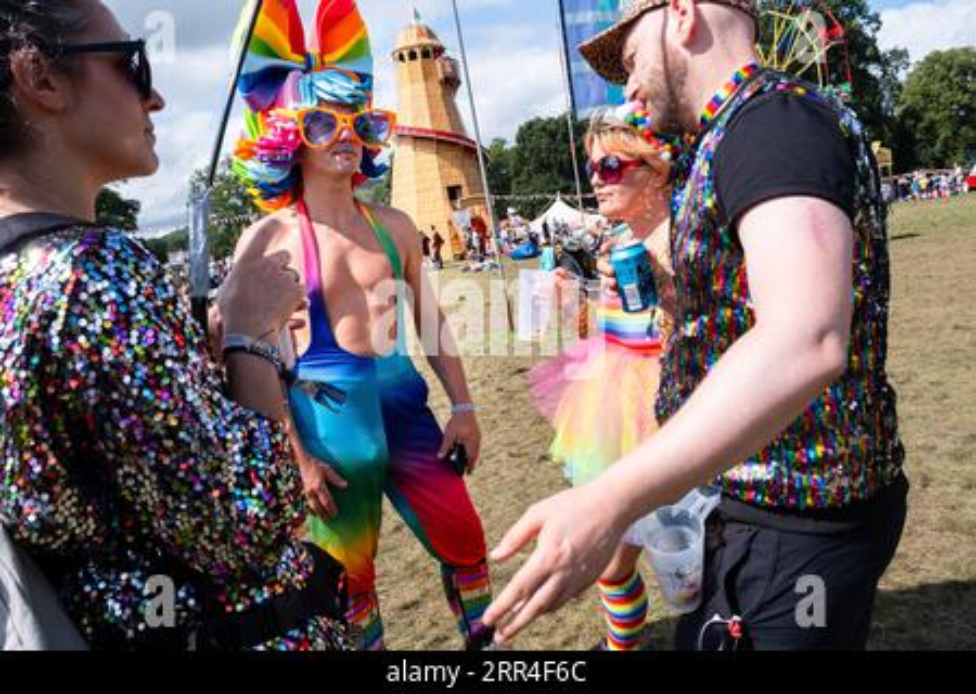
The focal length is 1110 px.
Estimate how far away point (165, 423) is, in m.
1.07
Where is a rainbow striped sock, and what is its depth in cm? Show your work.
Location: (469, 601)
Edges: (463, 569), (478, 649)
Size in the image = sqrt((478 - 463)^2 + (649 - 569)^2) = 81 px
Physical size: about 15.1 cm
Depth = focal length * physical size / size in the image = 1110 * 15.1 / 81 = 206.9 cm
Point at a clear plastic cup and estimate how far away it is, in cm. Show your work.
Location: (679, 547)
Edges: (673, 610), (684, 497)
Size in the image = sqrt((684 - 673)^2 + (610 - 497)^2) = 114 px
Physical size: about 15.0 cm
Depth = focal length * physical size / size in the image = 1110 * 15.0 / 114 = 146.1 cm
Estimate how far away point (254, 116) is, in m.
2.16
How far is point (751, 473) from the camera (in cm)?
135.0
